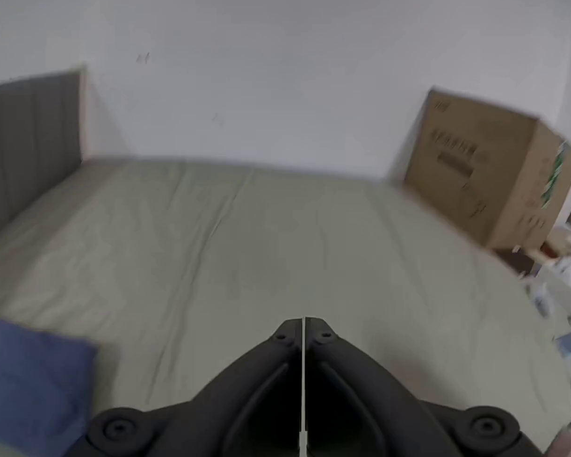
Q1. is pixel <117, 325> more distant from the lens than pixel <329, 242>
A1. no

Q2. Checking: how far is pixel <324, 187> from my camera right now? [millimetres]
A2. 956

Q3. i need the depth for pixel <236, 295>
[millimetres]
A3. 448

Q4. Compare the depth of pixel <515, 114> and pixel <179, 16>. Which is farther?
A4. pixel <179, 16>

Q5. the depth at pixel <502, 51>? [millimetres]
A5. 921

